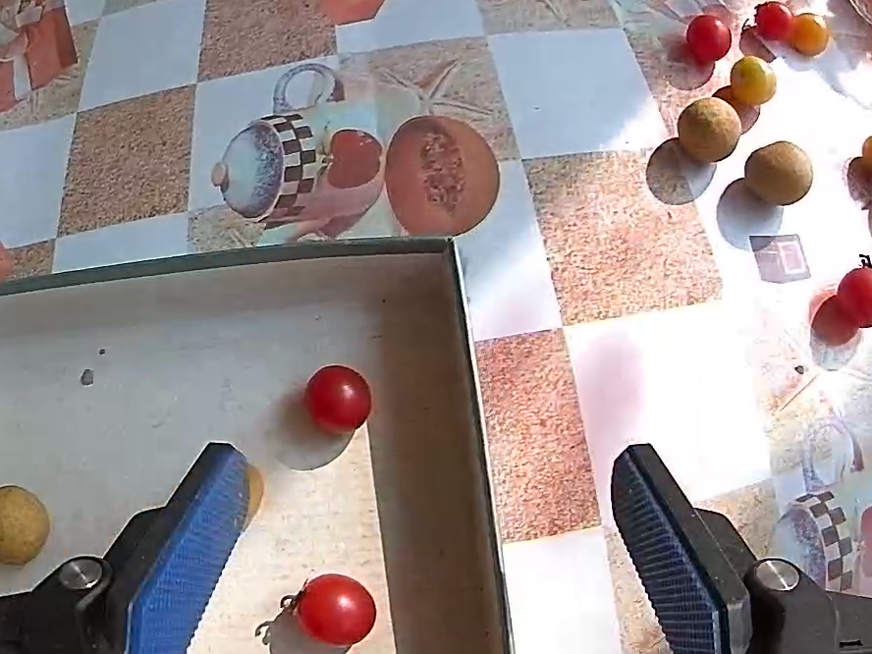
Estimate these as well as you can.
The red cherry tomato at (338, 399) appears at a camera distance of 17.1cm.
The brown fruit at (780, 168) appears at a camera distance of 19.5cm.
The red cherry tomato at (338, 399) measures 1.9cm across.
